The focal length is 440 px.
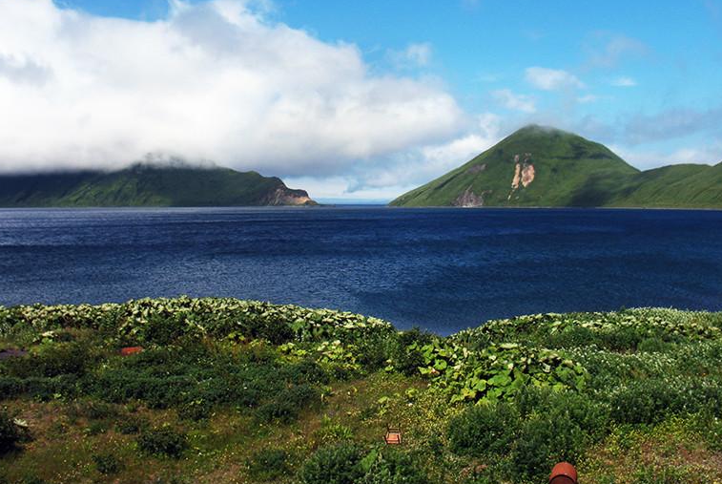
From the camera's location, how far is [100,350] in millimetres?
18717

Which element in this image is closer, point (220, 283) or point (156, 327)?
point (156, 327)

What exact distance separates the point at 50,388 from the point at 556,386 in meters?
16.3

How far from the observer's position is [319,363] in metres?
18.3

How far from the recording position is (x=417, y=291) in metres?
50.2

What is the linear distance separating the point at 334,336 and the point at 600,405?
1270 centimetres

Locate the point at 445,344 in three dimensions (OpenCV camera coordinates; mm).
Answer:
(3740, 4515, 19149)

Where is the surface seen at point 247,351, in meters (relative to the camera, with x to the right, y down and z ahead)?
(-4.96, 4.81, 19.09)

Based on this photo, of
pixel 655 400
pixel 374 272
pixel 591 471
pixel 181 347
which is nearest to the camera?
pixel 591 471

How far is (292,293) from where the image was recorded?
49150 mm

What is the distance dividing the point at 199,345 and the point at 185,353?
3.53 feet

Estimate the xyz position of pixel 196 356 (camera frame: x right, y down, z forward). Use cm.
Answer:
(-692, 485, 1846)

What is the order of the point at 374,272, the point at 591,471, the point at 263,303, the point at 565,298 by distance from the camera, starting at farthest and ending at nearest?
the point at 374,272
the point at 565,298
the point at 263,303
the point at 591,471

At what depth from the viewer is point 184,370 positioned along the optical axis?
54.8 ft

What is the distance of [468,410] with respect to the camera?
12.1 metres

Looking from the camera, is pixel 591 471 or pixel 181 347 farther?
pixel 181 347

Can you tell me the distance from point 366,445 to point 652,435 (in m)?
7.44

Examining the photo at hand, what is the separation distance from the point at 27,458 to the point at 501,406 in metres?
12.4

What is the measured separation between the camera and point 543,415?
11601mm

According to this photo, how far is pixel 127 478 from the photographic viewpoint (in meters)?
10.5

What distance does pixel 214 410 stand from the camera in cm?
1374

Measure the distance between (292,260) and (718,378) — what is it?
67462mm

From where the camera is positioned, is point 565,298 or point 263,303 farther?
point 565,298
